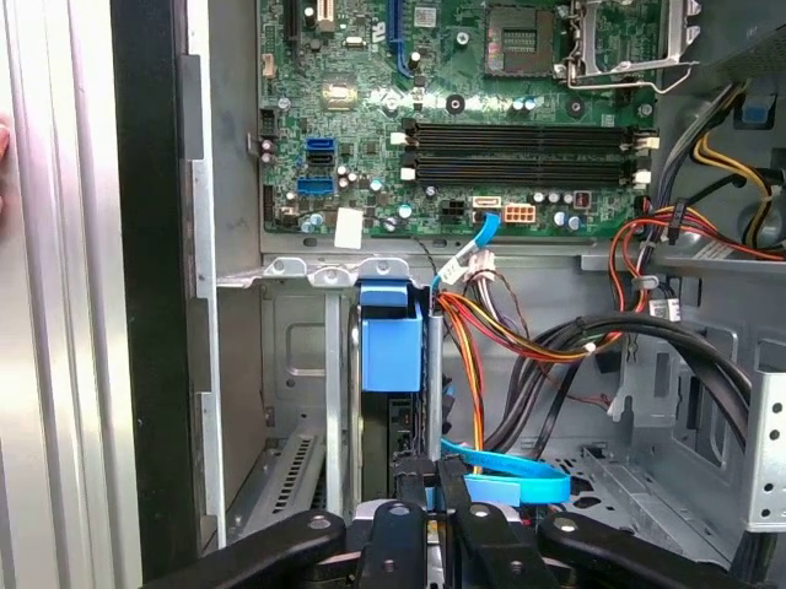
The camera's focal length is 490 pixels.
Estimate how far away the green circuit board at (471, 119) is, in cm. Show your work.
Physical size: about 24.4 cm
Endpoints: (260, 119), (652, 119)
Size in pixels = 652 - 260 = 392 px
Depth = focal length * physical size / size in pixels = 490 * 24.4 / 392 = 30.5 cm
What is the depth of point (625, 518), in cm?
25.9
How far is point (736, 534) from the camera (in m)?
0.233
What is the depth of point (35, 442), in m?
0.340
